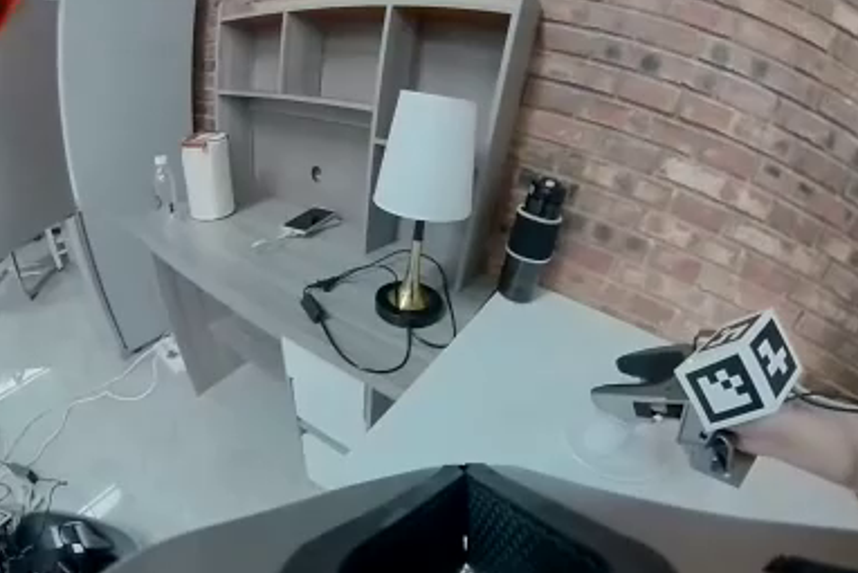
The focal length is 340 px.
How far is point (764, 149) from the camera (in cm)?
47.7
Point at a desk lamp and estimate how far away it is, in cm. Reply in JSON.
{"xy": [427, 171], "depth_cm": 46.4}
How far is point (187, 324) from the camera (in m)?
0.98
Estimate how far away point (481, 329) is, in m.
0.62
